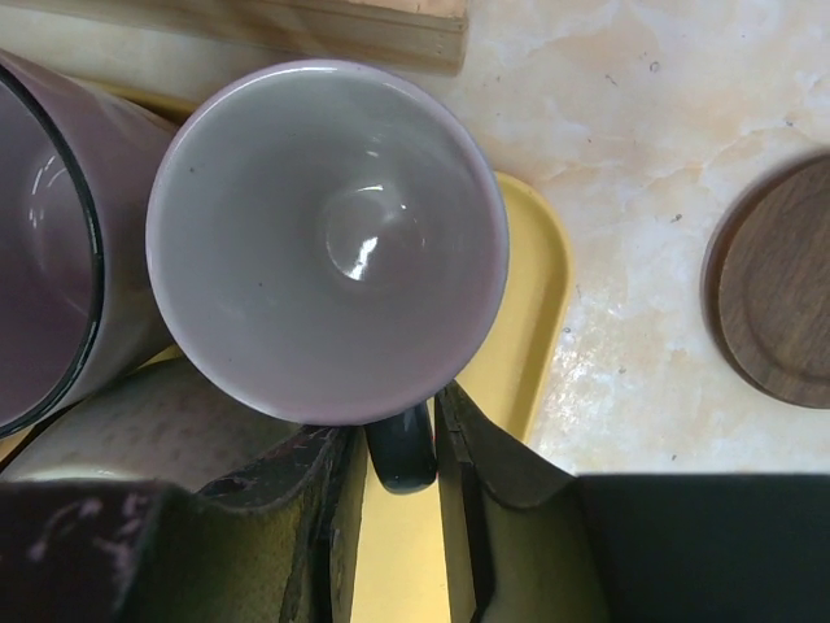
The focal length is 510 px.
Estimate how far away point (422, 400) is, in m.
0.105
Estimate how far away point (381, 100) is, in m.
0.104
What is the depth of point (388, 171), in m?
0.129
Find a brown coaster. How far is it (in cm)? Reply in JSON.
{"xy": [768, 269], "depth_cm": 17.2}
